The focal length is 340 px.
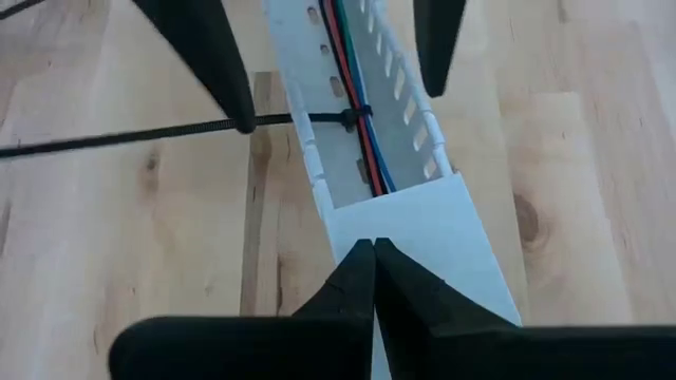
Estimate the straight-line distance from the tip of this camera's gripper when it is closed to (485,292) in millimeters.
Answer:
40

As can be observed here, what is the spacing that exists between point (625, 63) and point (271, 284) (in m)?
0.223

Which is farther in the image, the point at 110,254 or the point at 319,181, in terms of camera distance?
the point at 110,254

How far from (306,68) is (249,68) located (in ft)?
0.104

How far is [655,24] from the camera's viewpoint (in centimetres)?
19.5

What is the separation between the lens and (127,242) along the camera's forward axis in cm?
16.1

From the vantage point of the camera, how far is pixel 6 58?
18.9 cm

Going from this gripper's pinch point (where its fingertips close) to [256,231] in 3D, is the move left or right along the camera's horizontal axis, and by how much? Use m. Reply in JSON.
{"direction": "left", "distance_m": 0.050}

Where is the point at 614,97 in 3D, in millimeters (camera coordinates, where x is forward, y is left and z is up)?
(182, -148, 51)

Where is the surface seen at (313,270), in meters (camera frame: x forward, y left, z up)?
(0.157, 0.012, -0.036)

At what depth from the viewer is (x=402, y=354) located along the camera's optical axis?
74 millimetres

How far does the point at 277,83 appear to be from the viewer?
18.3 cm

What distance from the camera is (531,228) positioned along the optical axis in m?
0.163

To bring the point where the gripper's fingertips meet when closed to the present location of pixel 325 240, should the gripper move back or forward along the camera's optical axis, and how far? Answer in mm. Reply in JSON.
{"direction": "forward", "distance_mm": 52}

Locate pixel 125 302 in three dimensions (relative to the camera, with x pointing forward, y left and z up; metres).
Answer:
(0.153, 0.097, -0.050)

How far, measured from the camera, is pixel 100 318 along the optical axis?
0.151 metres

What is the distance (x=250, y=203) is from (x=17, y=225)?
0.369ft

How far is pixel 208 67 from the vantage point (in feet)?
0.318

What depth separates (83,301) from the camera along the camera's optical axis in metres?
0.153

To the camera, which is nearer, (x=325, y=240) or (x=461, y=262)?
(x=461, y=262)

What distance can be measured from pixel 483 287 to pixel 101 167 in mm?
183

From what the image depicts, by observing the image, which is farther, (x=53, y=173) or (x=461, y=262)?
(x=53, y=173)

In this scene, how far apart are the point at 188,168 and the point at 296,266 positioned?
0.073 metres

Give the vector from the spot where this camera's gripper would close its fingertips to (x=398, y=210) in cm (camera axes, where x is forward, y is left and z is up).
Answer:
(1.0, -1.0, 1.2)

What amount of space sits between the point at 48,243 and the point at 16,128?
6.7 centimetres
